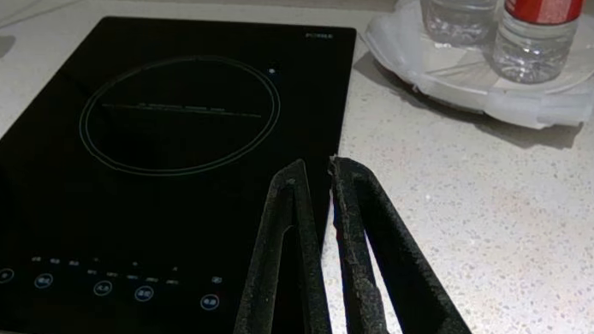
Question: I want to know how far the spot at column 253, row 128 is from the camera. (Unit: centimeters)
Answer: 50.9 centimetres

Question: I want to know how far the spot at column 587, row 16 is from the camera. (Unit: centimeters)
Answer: 58.3 centimetres

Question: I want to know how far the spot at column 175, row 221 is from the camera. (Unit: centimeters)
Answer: 42.6 centimetres

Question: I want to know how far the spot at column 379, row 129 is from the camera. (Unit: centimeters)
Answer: 51.1 centimetres

